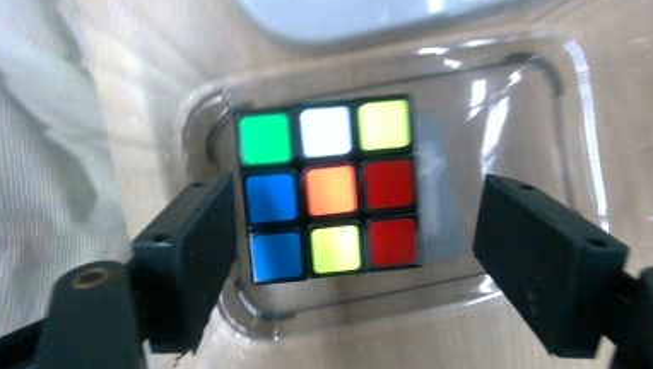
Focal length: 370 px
[request] Estimate, in the real 3D scene, the distance from the scrambled puzzle cube at pixel (327, 187) to point (337, 263).
[reply] 25 millimetres
[request] Can you tell how far the scrambled puzzle cube at pixel (327, 187) is from the camera?
[reply] 119 millimetres
[request] What's the distance to point (322, 187) from the camera position?
[reply] 118 millimetres
